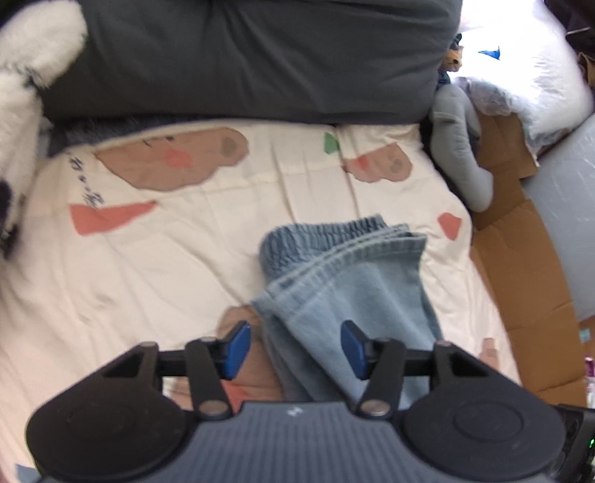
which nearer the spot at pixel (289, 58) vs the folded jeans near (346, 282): the folded jeans near (346, 282)
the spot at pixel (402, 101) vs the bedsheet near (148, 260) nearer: the bedsheet near (148, 260)
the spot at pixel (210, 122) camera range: 35 cm
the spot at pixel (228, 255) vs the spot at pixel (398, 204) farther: the spot at pixel (398, 204)
